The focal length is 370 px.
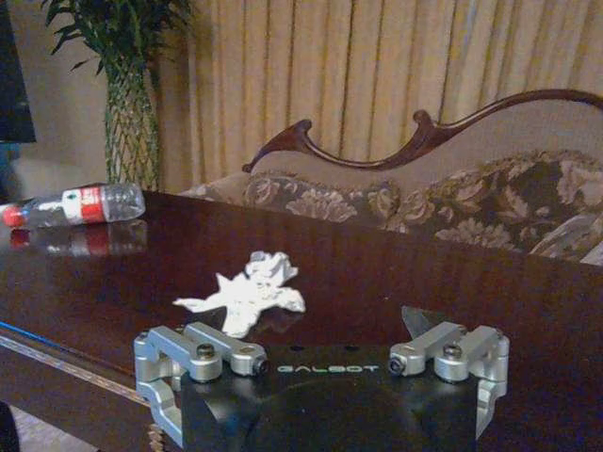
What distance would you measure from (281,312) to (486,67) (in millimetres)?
2058

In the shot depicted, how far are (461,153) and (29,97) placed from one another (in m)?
2.583

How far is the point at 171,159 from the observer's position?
2860 millimetres

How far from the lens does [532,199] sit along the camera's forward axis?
1321 mm

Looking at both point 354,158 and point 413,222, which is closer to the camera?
point 413,222

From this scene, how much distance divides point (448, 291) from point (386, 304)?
0.093m

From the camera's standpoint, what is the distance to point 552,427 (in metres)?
0.279

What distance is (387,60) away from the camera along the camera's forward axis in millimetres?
2098

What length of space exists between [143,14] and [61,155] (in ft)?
4.238

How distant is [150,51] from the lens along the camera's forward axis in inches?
80.51

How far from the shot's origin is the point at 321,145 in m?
2.397

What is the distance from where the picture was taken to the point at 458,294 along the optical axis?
17.89 inches

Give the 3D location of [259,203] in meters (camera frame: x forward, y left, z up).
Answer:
(1.684, 0.172, 0.112)

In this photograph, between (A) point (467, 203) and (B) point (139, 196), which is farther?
(A) point (467, 203)

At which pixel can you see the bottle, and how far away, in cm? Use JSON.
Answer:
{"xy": [76, 204], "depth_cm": 59.4}

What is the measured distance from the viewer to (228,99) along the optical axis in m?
2.529

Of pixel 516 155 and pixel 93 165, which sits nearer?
pixel 516 155

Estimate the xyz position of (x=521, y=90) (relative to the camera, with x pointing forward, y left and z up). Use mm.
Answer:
(1905, -1170, 718)
